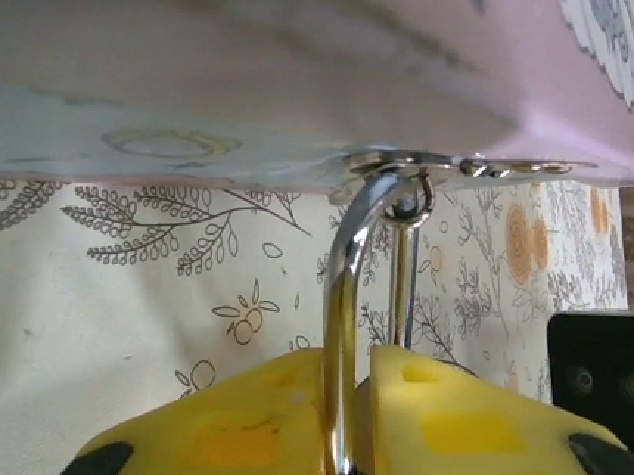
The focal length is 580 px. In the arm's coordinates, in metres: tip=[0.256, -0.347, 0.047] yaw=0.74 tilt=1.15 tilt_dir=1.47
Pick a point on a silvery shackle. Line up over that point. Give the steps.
Silvery shackle: pixel (344, 295)
Where the gripper would land: (212, 363)
Offset right in the image ≈ -0.013 m (measured parallel to the ground, though from here the point appears right of the landing spot)
Offset up in the image ≈ 0.013 m
Image right, in the arm's axes = (cos(yaw), sin(yaw)) = (cos(0.74), sin(0.74)) = (0.738, 0.674)
Image up, in the arm's axes = (-sin(yaw), cos(yaw)) = (-0.674, 0.738)
Move = offset right × image right + offset up × image up = -0.013 × (0.738, 0.674) + 0.013 × (-0.674, 0.738) = (-0.018, 0.001) m
Target = tip + move = (0.256, -0.347) + (-0.018, 0.001) = (0.238, -0.346) m
Length of the move = √((-0.018)² + 0.001²) = 0.018 m
Already lined up (within 0.02 m)? 0.018 < 0.02, so yes
